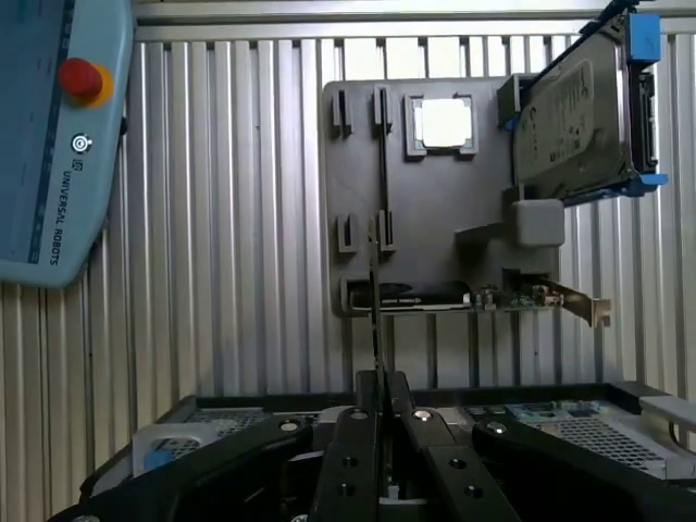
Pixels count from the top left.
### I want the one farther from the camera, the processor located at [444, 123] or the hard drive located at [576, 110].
The processor, by depth.

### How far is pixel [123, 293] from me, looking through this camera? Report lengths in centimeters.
39.6 cm or so.

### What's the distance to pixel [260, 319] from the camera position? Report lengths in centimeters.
Maybe 39.9 cm.

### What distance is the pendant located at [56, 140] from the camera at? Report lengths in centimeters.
It's roughly 35.6 cm from the lens.

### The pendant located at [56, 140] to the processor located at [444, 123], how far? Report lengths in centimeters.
Around 33.3 cm.

